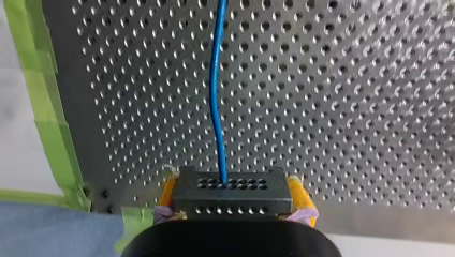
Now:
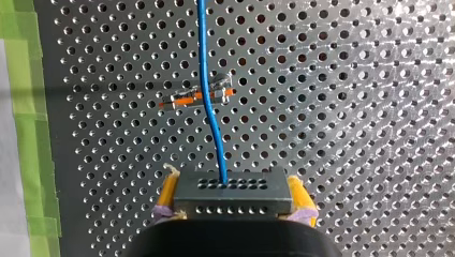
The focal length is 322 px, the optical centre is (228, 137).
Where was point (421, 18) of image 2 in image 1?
out of view
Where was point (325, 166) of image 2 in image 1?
[362, 0]
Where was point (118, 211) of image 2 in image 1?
[117, 47]
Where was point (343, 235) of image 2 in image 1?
[366, 85]
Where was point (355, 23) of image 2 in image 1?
out of view
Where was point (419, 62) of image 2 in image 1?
out of view
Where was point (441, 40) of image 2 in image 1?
out of view
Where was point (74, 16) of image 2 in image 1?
out of view
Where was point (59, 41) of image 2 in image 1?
out of view
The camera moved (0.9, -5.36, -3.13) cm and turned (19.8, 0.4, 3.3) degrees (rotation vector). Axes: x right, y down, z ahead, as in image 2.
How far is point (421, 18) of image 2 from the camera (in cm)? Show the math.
Same point in image 1: out of view, so can't triangulate
Depth by eye ≈ 30.1 cm
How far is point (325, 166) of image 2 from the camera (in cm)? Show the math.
Same point in image 1: (362, 0)
Lens distortion: small
Without the rotation = (362, 0) rotated by (-19.8, -0.4, -3.3) degrees = (344, 112)
Shift in y = 112 - 166 = -54 px
Pixels from centre = 112 - 137 = -25 px
Depth = (focal length · move down - pixels from centre · move ahead) / shift = (322 · (-5.36) - (-25) · (-3.13)) / (-54) = (-1725.92 - 78.25) / (-54) = -1804.17 / (-54) = 33.4 cm
